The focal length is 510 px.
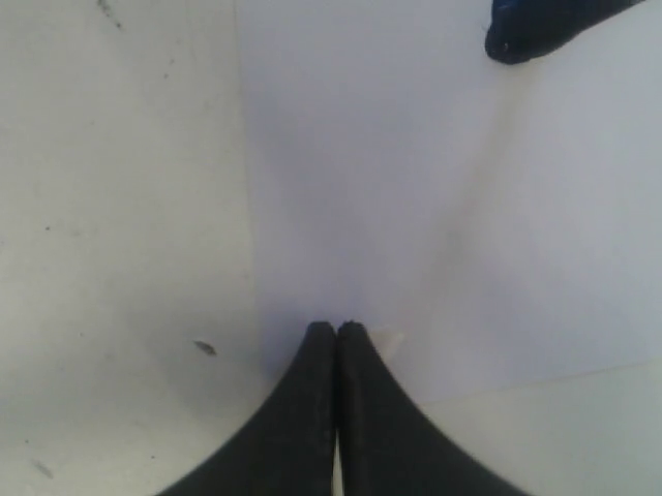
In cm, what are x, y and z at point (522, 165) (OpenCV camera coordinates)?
(5.3, -1.6, 14.1)

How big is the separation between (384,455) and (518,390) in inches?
3.47

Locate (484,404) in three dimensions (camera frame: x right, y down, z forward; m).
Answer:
(0.042, 0.049, 0.140)

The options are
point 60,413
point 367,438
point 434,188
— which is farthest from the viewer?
point 434,188

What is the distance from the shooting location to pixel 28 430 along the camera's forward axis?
0.110 m

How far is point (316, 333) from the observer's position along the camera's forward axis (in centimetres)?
10.8

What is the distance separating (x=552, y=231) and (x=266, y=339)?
8.4 cm

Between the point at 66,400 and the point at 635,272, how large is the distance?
154mm

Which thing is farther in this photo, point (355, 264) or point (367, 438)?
point (355, 264)

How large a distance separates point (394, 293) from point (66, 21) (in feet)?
0.323

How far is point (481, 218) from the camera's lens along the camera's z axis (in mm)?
138

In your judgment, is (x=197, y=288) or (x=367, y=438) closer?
(x=367, y=438)

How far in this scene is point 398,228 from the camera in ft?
0.432

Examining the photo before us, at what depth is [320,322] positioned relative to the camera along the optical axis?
114 millimetres

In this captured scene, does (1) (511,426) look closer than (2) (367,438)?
No

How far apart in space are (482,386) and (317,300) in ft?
0.173

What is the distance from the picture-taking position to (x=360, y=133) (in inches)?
5.06

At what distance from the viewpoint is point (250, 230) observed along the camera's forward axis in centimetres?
12.2

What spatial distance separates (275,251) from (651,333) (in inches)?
4.56

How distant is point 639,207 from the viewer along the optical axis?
0.151m

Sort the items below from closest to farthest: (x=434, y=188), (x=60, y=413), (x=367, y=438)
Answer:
(x=367, y=438), (x=60, y=413), (x=434, y=188)

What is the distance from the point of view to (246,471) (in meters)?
0.063

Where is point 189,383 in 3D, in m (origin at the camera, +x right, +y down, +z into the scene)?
(-0.032, 0.037, 0.119)
